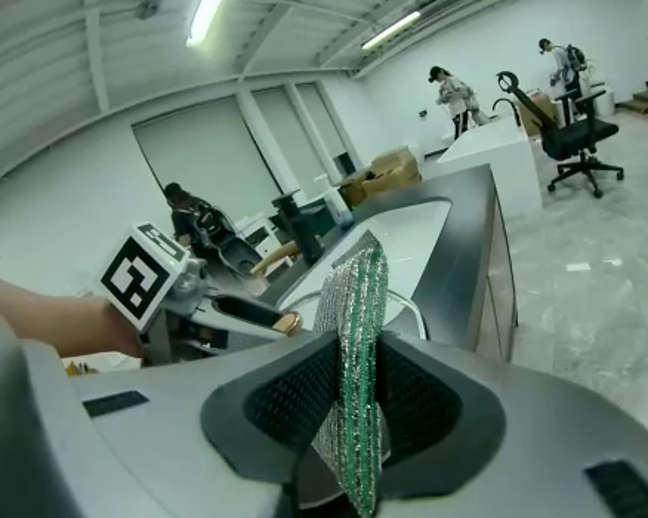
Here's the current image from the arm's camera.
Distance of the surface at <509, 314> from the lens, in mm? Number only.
578
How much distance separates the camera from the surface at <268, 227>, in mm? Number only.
2683
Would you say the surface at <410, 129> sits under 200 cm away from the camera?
no
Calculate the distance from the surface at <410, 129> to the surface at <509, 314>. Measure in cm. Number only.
481.9
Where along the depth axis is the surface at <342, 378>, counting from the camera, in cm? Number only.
10.3
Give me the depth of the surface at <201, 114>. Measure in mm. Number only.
2578
